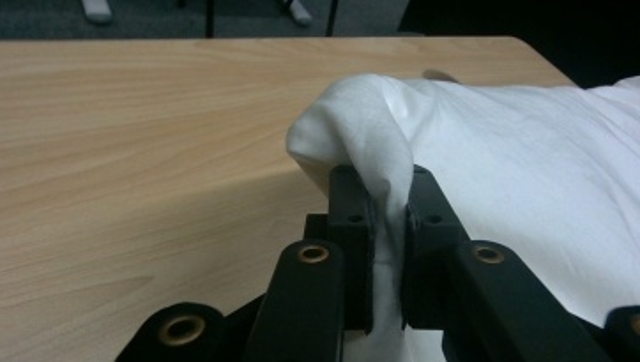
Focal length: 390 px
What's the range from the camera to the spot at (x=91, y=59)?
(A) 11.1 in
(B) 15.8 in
(A) 11.1 in
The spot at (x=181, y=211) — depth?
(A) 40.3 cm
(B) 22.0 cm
(B) 22.0 cm
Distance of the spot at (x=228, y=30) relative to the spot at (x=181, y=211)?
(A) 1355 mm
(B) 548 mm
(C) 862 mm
(A) 1355 mm
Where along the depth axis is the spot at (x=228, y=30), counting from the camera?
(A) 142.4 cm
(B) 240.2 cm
(A) 142.4 cm
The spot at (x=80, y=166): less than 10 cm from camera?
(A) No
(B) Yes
(A) No
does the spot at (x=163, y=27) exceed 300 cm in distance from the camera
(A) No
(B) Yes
(A) No
